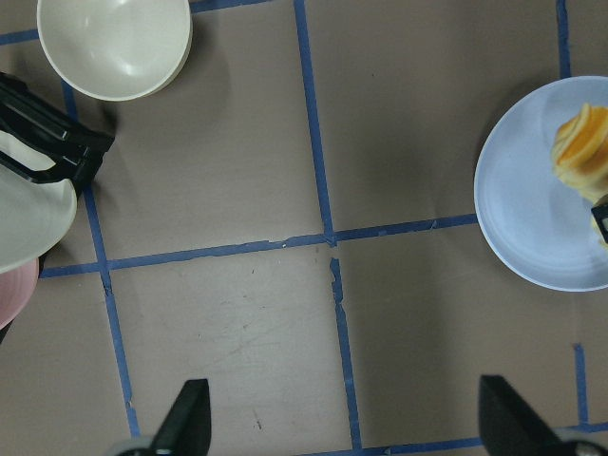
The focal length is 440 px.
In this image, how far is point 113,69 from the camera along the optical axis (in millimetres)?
426

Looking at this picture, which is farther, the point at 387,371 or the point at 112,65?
the point at 387,371

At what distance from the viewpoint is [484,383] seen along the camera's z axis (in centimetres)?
13.6

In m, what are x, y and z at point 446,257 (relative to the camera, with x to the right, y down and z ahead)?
(0.138, 0.032, 0.456)

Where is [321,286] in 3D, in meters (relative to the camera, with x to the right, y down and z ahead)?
(0.010, 0.062, 0.465)

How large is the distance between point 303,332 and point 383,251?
4.76 inches

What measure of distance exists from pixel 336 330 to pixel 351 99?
238 millimetres

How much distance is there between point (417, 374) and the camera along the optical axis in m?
0.477

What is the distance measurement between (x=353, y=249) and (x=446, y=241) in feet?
0.312

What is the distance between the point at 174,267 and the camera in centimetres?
46.7

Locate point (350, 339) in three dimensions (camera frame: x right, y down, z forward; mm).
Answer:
(41, 120, 474)

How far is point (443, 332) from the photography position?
18.47 inches

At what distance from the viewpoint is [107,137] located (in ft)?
1.442

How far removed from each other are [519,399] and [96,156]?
433 millimetres

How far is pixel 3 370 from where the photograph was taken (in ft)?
1.607

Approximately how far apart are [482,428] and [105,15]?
462 millimetres

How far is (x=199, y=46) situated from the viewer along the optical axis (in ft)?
1.410

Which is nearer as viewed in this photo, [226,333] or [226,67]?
[226,67]

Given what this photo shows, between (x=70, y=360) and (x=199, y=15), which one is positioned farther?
(x=70, y=360)

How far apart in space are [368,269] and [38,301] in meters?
0.355

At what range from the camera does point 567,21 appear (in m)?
0.414
